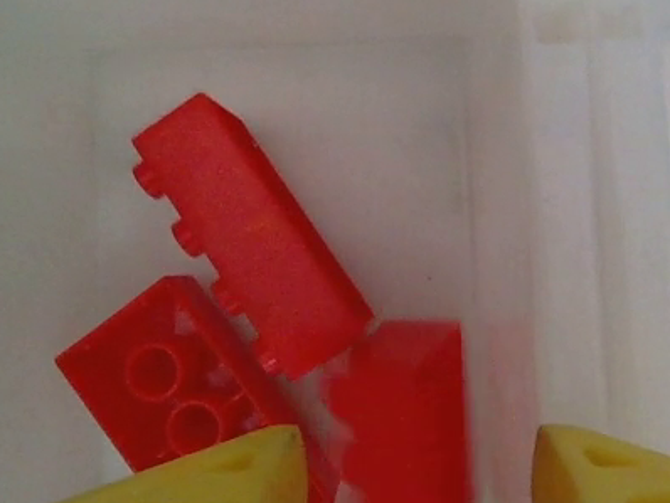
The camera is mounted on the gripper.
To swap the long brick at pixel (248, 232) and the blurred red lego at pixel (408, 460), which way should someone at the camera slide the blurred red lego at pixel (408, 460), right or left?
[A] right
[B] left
B

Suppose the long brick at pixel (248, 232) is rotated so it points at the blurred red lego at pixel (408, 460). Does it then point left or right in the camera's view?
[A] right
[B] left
A

